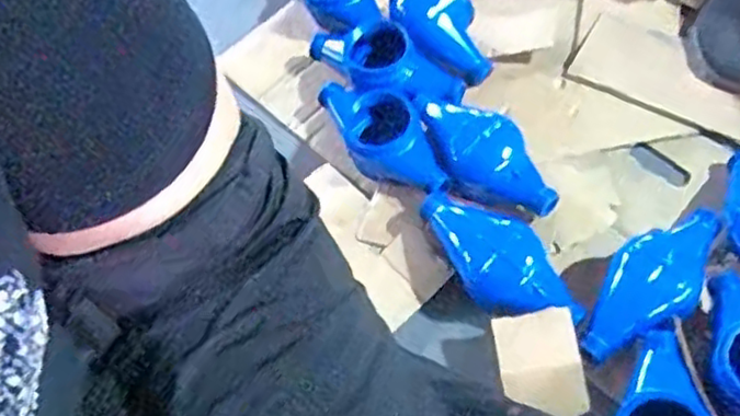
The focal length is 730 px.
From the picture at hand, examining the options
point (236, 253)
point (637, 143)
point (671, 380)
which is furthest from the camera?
point (637, 143)

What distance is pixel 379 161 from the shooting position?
80.4 cm

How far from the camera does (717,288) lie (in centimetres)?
65.4

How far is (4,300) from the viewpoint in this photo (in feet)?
0.70

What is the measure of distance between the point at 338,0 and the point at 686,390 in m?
0.61

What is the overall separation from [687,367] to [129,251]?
1.614 ft

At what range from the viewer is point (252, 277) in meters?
0.31

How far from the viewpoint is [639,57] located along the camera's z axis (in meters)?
0.86

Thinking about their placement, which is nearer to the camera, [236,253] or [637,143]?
[236,253]

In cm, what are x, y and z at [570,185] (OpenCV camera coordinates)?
(22.0, -2.5, 78.7)

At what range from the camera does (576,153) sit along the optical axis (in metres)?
0.81

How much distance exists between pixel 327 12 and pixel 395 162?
257mm

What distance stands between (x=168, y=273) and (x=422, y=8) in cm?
64.6

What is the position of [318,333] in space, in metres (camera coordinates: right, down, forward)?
(-0.021, 0.053, 0.312)

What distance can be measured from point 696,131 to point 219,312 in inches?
26.44

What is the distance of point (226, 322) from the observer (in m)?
0.30

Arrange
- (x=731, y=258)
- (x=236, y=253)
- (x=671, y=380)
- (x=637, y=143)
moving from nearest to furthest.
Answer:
(x=236, y=253) → (x=671, y=380) → (x=731, y=258) → (x=637, y=143)

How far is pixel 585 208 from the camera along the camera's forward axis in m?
0.78

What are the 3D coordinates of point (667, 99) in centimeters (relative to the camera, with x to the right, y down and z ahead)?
(34.6, -12.7, 82.3)

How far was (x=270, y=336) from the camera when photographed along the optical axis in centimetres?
30.6

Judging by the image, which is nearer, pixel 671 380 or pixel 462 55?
pixel 671 380

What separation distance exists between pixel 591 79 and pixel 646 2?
0.474 feet

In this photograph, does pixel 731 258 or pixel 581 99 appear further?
pixel 581 99
